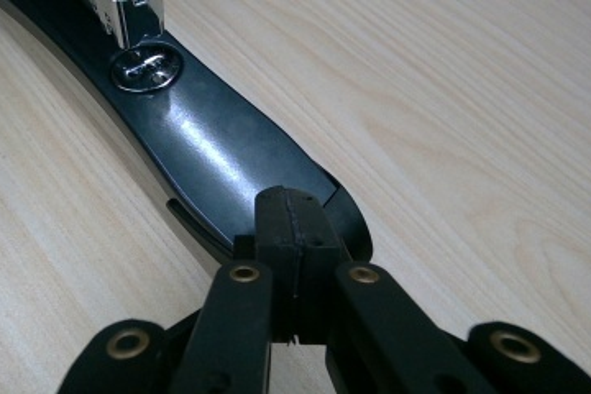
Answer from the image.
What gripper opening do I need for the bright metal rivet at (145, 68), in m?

Maybe 0.027 m.

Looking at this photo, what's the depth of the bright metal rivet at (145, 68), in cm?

13.3 cm, roughly.

